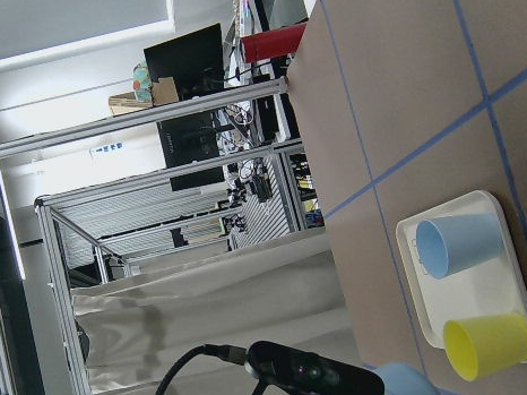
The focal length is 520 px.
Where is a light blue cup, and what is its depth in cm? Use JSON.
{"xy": [457, 242], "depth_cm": 62.2}
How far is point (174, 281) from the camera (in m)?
1.980
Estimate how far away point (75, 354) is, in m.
1.959
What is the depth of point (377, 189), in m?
1.002
